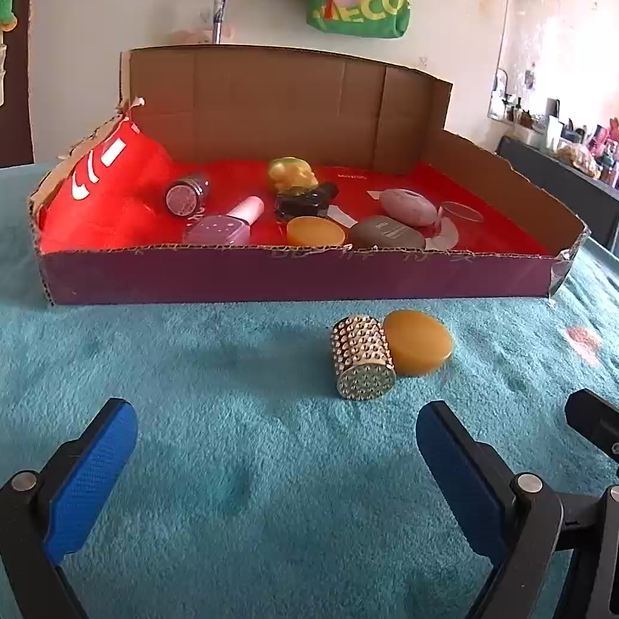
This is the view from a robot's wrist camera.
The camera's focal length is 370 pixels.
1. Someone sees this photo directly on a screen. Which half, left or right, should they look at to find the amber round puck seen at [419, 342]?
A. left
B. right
B.
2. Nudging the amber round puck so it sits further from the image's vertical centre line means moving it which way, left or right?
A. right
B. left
A.
